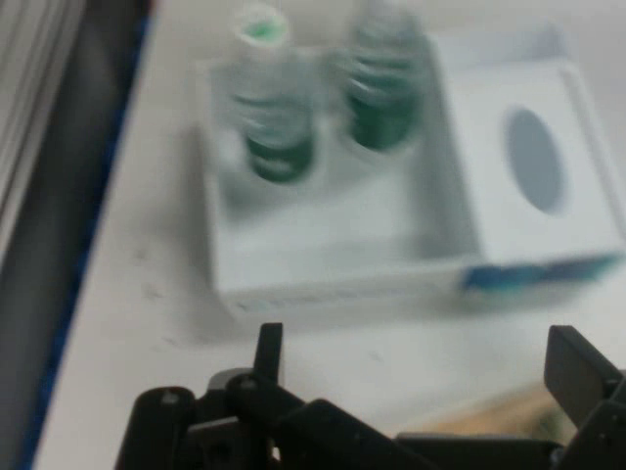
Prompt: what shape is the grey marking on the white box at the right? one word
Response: oval

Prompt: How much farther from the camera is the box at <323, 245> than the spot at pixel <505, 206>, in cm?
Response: 8.0 centimetres

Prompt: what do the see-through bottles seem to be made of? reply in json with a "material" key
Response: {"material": "plastic"}

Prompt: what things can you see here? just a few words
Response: two bottles, white boxes, black gripper

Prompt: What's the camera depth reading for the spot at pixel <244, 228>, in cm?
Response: 51.8 centimetres

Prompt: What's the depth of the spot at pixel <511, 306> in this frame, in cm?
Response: 48.1 centimetres

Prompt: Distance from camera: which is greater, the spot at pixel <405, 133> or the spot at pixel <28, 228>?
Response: the spot at pixel <28, 228>

